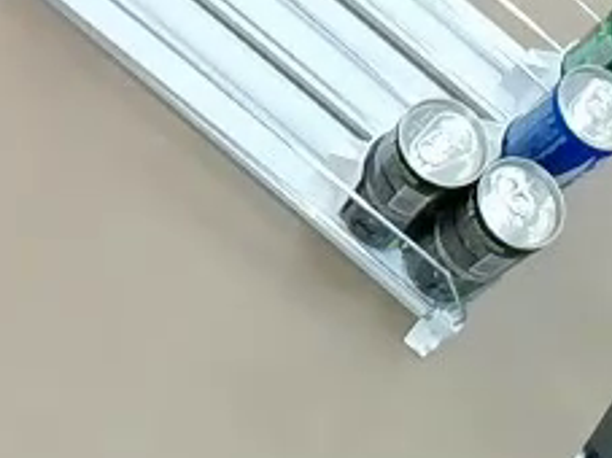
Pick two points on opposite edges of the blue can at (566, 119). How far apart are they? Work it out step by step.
Physical size ≈ 4.6 cm
Opposite edges: (546, 98), (603, 159)
Size in the image = √((603 − 546)² + (159 − 98)²) = 83 px
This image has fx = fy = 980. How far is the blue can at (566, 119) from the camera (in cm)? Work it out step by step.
Distance = focal length × physical size ÷ size in the image = 980 × 4.6 ÷ 83 = 54.3 cm
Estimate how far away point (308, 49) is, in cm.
63.8
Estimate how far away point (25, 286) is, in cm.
56.2
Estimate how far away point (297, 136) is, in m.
0.619
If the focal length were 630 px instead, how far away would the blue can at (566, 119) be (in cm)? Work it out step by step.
Distance = focal length × physical size ÷ size in the image = 630 × 4.6 ÷ 83 = 34.9 cm
